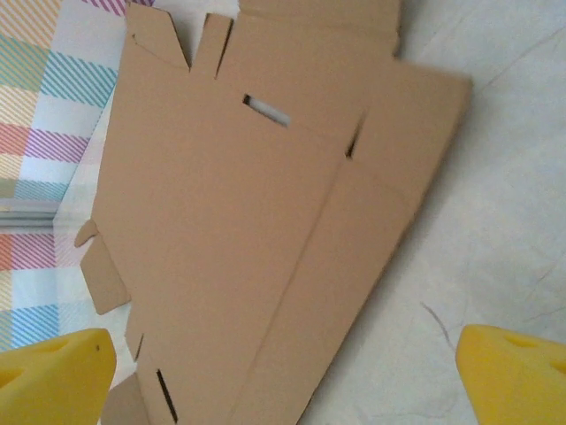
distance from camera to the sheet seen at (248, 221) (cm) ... 24.6
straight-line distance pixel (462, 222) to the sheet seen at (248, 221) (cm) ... 14.2
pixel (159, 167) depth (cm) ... 35.6
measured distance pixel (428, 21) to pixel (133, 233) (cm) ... 36.4
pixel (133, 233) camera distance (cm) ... 40.8
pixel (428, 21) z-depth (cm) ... 15.6
